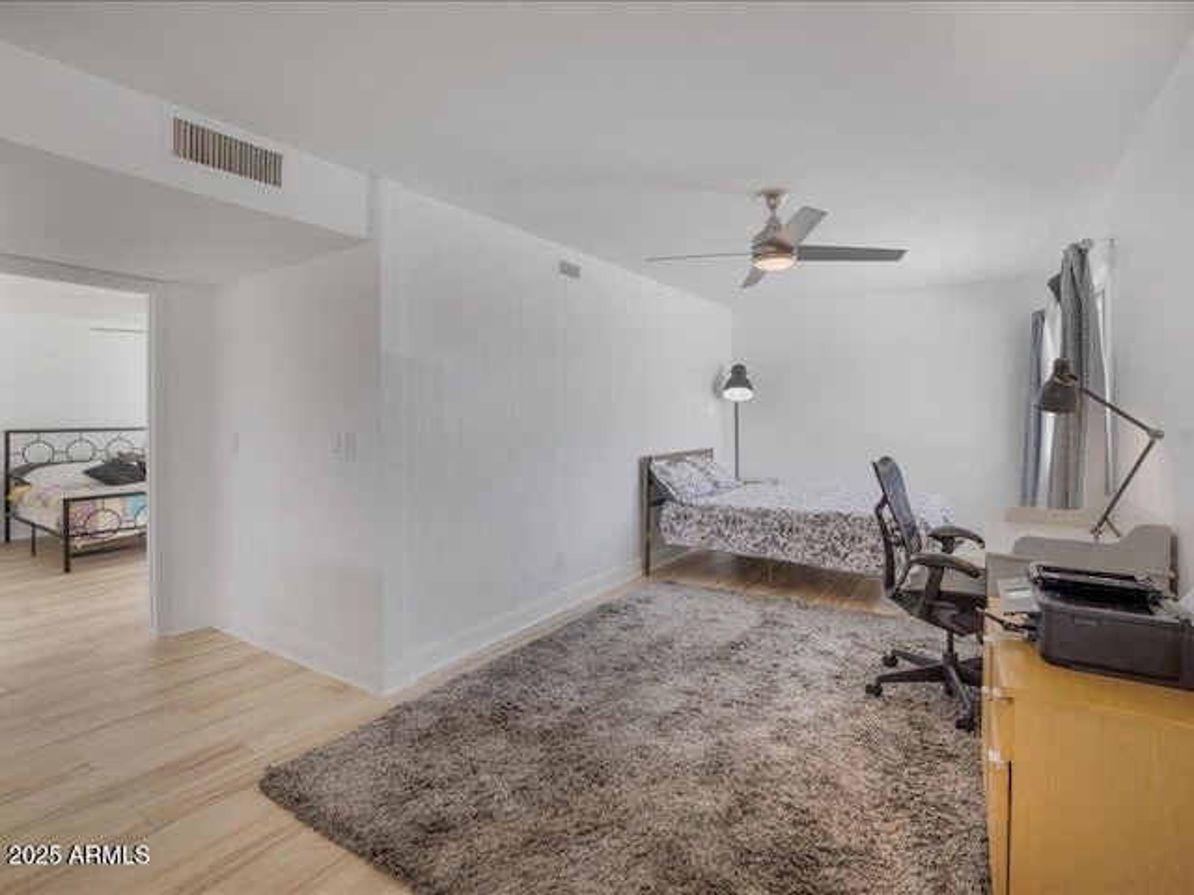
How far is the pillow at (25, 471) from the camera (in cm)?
581.2
